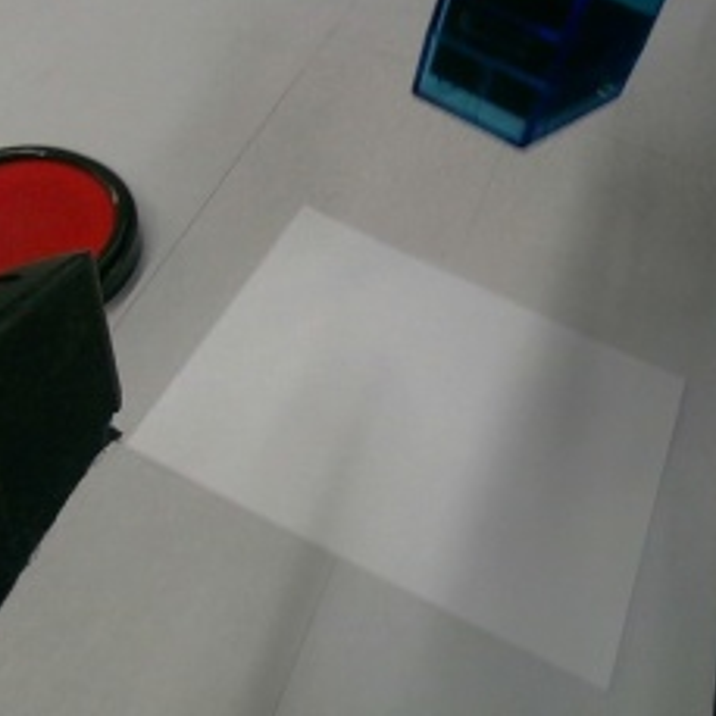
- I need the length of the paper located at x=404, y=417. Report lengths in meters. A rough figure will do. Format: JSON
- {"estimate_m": 0.14}
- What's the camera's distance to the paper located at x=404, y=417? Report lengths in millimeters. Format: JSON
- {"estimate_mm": 209}
